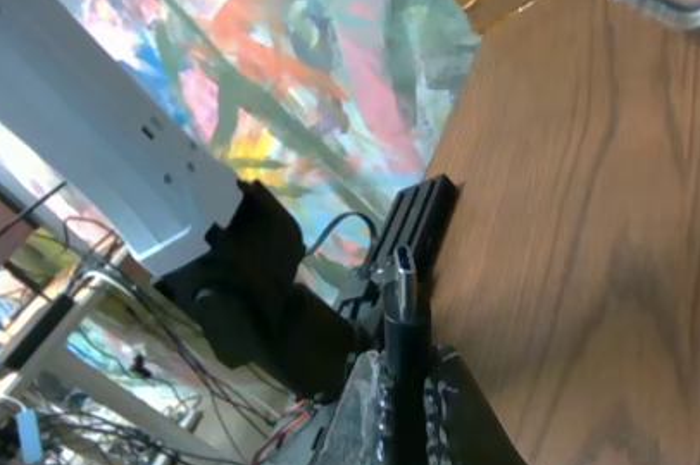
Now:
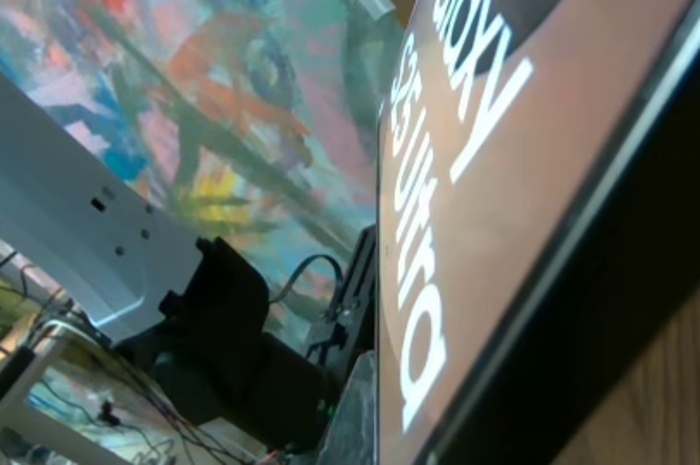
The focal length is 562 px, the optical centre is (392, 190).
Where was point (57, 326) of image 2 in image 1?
[96, 277]
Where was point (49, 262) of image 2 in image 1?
[96, 189]
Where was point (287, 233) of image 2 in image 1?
[320, 198]
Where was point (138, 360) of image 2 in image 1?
[179, 298]
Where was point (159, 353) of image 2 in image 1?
[200, 289]
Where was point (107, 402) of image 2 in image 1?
[140, 355]
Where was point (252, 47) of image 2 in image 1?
[294, 7]
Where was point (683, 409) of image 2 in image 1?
out of view
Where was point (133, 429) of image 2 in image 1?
[164, 383]
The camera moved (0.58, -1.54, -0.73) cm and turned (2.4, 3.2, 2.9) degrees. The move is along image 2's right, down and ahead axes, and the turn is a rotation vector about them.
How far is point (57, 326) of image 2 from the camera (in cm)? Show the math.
In image 1: (96, 277)
Lens distortion: small
With the camera's turn undone = (96, 277) rotated by (-2.4, -3.2, -2.9) degrees = (58, 321)
Shift in y = 321 - 326 = -5 px, too small to triangulate
Depth by eye ≈ 137.3 cm
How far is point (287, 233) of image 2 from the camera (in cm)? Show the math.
In image 1: (320, 198)
Lens distortion: small
With the camera's turn undone = (320, 198) rotated by (-2.4, -3.2, -2.9) degrees = (289, 226)
Shift in y = 226 - 233 = -7 px, too small to triangulate
Depth by eye ≈ 125.7 cm
